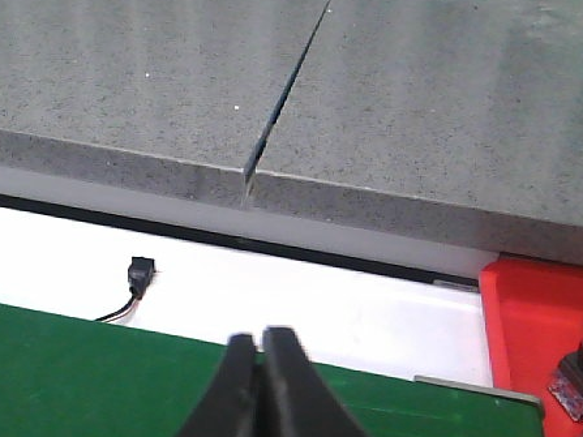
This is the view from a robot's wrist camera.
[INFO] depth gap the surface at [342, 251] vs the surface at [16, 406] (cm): 22
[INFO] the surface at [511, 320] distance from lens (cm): 56
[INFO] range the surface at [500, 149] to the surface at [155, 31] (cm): 42
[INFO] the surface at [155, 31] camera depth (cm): 76
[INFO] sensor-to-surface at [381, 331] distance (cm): 54
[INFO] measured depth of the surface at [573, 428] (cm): 47
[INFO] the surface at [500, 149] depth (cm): 60
